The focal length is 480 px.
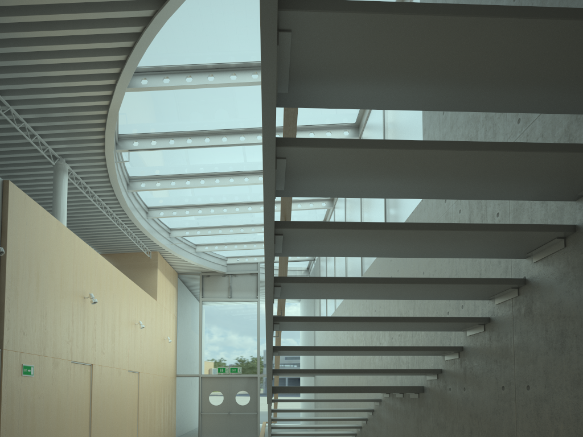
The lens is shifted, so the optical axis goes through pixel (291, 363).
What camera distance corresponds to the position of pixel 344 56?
161cm

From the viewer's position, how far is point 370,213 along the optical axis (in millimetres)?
7511

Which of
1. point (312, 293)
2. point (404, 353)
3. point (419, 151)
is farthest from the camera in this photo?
point (404, 353)

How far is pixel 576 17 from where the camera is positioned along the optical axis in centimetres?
145

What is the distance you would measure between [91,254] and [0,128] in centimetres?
228

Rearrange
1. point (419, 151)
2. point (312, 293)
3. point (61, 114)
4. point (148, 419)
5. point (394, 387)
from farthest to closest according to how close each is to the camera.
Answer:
1. point (148, 419)
2. point (61, 114)
3. point (394, 387)
4. point (312, 293)
5. point (419, 151)

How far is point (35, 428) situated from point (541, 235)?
6.42 m

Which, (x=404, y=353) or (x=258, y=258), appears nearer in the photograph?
(x=404, y=353)

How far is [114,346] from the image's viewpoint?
32.4 feet

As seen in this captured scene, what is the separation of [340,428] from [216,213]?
6.48m

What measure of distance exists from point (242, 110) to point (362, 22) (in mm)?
6924

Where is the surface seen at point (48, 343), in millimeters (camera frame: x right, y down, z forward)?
(-3477, -284, 6925)

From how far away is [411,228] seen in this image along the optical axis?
7.84ft

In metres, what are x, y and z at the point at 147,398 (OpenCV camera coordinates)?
(-3.73, 0.90, 12.49)

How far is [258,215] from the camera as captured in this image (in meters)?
12.6

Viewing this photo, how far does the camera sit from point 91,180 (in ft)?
28.5

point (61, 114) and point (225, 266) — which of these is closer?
point (61, 114)

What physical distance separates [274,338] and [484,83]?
15.0 m

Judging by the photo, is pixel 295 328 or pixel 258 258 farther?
pixel 258 258

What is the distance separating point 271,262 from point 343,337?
300 inches

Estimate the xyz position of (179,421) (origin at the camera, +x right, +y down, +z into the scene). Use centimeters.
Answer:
(-380, 197, 1634)

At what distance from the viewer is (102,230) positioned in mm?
11617

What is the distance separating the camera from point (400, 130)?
5.81 m
